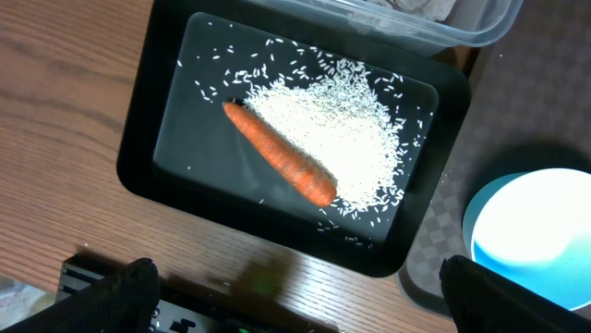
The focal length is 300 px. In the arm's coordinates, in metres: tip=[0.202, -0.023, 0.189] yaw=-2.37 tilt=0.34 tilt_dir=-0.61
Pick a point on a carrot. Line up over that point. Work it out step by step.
Carrot: pixel (302, 174)
Spot straight below the gripper: (309, 182)
Error right in the picture ~ -0.006 m
Error up in the picture ~ 0.007 m
Picture right, in the arm's axes = (cos(yaw), sin(yaw)) = (cos(-2.37), sin(-2.37)) = (-0.717, -0.697)
Picture up, in the arm's axes = (-sin(yaw), cos(yaw)) = (0.697, -0.717)
Move = error right * picture right + error up * picture up = -0.006 * (-0.717, -0.697) + 0.007 * (0.697, -0.717) = (0.009, -0.001) m
Goal = tip + move = (0.202, -0.023) + (0.009, -0.001) = (0.211, -0.024) m
Distance to move = sqrt(0.009**2 + (-0.001)**2) = 0.009 m
Lined up before moving (within 0.02 m)? 0.009 < 0.02, so yes
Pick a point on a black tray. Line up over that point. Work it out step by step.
Black tray: pixel (199, 190)
Spot straight below the gripper: (309, 182)
Error right in the picture ~ -0.112 m
Error up in the picture ~ -0.016 m
Picture right, in the arm's axes = (cos(yaw), sin(yaw)) = (cos(-2.37), sin(-2.37)) = (-0.717, -0.697)
Picture up, in the arm's axes = (-sin(yaw), cos(yaw)) = (0.697, -0.717)
Move = error right * picture right + error up * picture up = -0.112 * (-0.717, -0.697) + (-0.016) * (0.697, -0.717) = (0.069, 0.090) m
Goal = tip + move = (0.202, -0.023) + (0.069, 0.090) = (0.271, 0.067) m
Distance to move = sqrt(0.069**2 + 0.090**2) = 0.113 m
Lined up before moving (within 0.02 m)? 0.113 >= 0.02, so no
